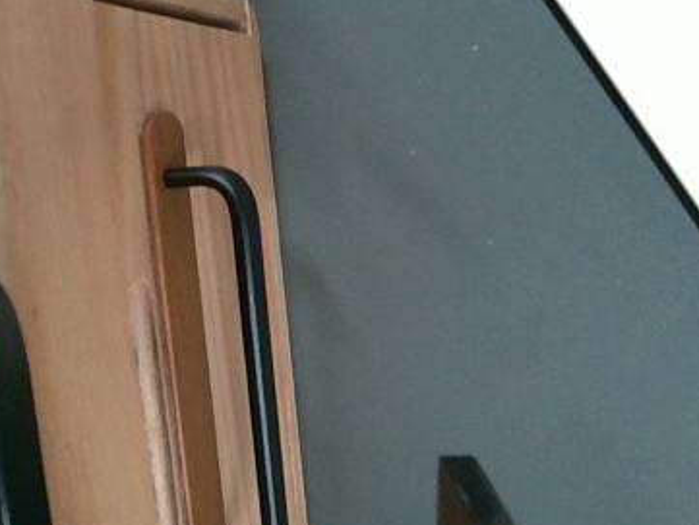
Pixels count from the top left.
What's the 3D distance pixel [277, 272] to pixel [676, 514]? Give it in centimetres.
Roughly 23.1cm.
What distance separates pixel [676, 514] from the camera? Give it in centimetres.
The camera is 39.5cm from pixel [676, 514].
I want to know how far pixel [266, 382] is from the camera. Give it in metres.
It's about 0.283m away.
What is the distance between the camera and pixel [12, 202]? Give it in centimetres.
Approximately 18.9cm.
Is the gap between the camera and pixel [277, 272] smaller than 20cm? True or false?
false
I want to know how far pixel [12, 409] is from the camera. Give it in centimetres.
About 13.9cm from the camera.
